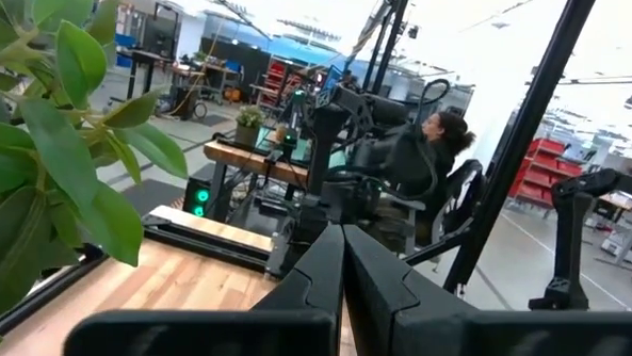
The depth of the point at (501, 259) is 13 feet.
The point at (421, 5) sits 16 feet from the camera.
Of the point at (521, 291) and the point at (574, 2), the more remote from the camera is the point at (521, 291).
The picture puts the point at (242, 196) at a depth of 9 feet.
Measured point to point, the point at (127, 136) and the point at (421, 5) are 18 feet apart.
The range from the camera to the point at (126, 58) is 18 feet.
